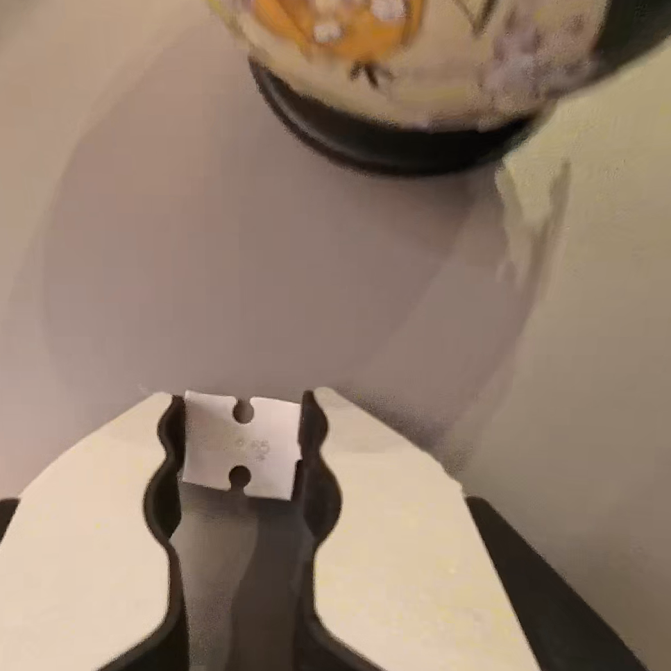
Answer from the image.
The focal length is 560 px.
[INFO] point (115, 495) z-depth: 8.4 cm
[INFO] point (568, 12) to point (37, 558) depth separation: 2.4 cm
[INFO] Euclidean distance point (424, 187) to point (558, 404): 6.7 cm
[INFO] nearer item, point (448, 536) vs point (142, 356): Point (448, 536)
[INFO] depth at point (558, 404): 15.3 cm
